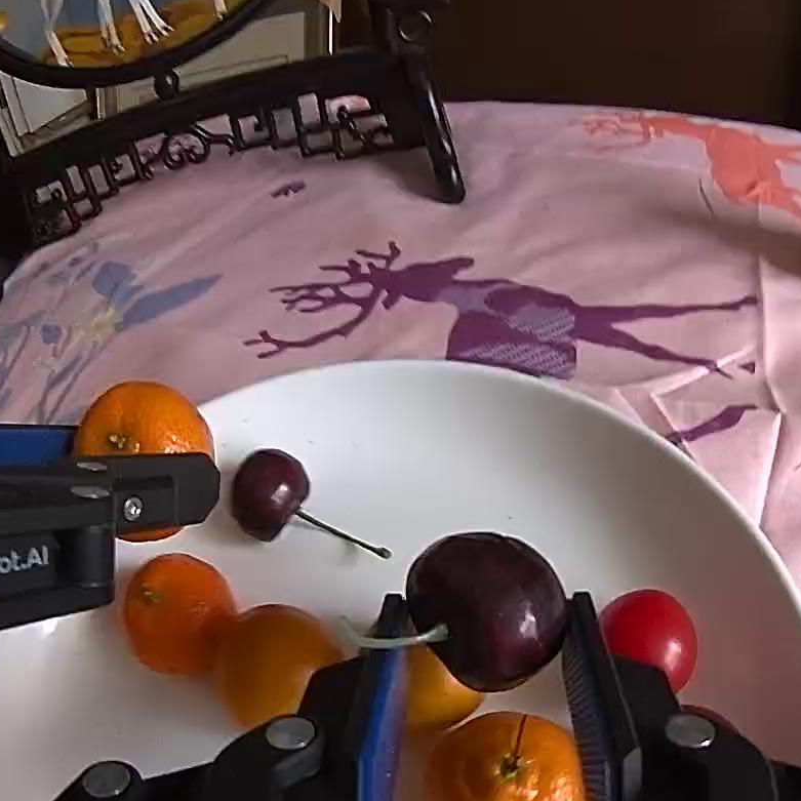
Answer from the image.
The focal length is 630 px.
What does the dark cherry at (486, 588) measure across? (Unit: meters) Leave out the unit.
0.025

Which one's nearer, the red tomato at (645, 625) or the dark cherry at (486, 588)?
dark cherry

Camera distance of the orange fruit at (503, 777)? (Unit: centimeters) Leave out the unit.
12.3

